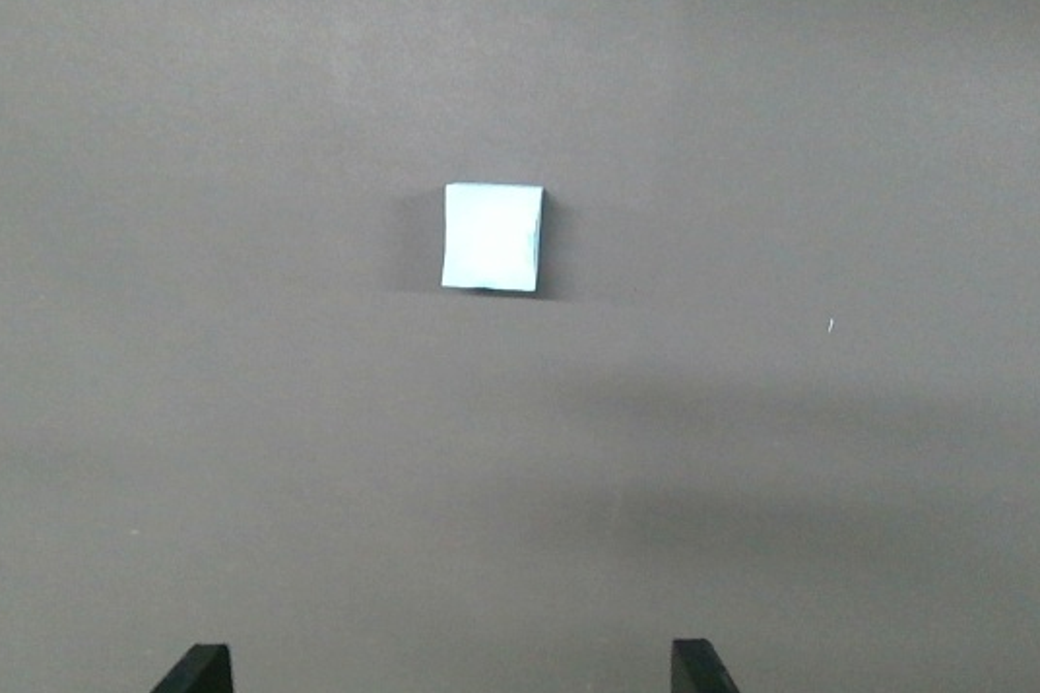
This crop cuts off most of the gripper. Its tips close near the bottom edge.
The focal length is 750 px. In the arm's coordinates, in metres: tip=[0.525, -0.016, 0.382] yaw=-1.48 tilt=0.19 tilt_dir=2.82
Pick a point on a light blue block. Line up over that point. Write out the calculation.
Light blue block: pixel (489, 218)
Going straight down, the gripper lands at: (529, 353)
Offset right in the image ≈ -0.025 m
Offset up in the image ≈ 0.094 m
Image right, in the arm's axes = (cos(yaw), sin(yaw)) = (cos(-1.48), sin(-1.48)) = (0.091, -0.996)
Image up, in the arm's axes = (-sin(yaw), cos(yaw)) = (0.996, 0.091)
Move = offset right × image right + offset up × image up = -0.025 × (0.091, -0.996) + 0.094 × (0.996, 0.091) = (0.091, 0.033) m
New position = tip + move = (0.525, -0.016) + (0.091, 0.033) = (0.616, 0.017) m
Distance to move = √(0.091² + 0.033²) = 0.097 m
Lined up already (within 0.02 m)? 0.097 ≥ 0.02, so no
